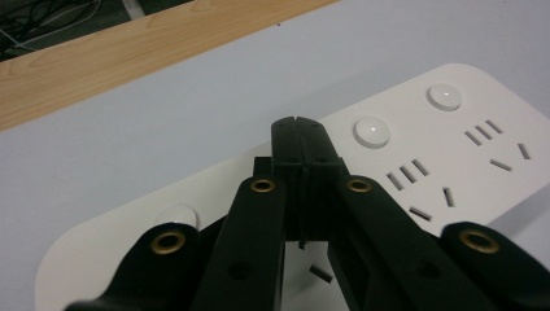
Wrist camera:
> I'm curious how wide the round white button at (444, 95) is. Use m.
0.015 metres.
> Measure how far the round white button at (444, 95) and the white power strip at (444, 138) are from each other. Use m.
0.024 metres.
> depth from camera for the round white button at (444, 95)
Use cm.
12.8 centimetres.
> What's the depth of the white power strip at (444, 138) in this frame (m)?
0.118 metres.
